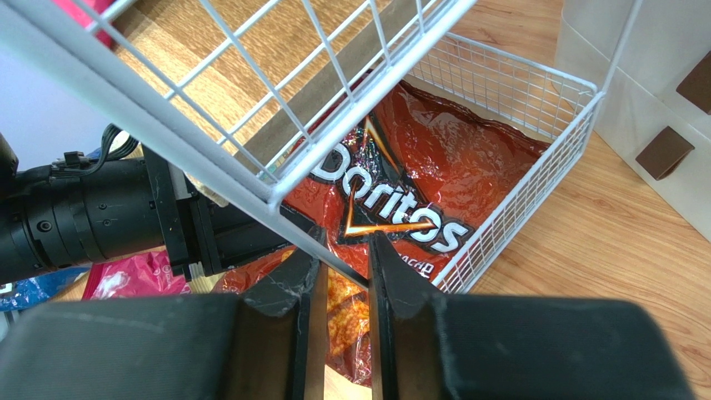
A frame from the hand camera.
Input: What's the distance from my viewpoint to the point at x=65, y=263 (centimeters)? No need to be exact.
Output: 19 centimeters
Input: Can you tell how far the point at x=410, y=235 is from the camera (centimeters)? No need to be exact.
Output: 25 centimeters
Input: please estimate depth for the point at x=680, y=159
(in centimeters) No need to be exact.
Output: 23 centimeters
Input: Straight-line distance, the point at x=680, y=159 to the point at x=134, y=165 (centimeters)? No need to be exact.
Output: 34 centimeters
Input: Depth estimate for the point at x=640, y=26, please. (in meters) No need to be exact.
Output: 0.21 meters
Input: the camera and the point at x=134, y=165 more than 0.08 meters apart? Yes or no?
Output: Yes
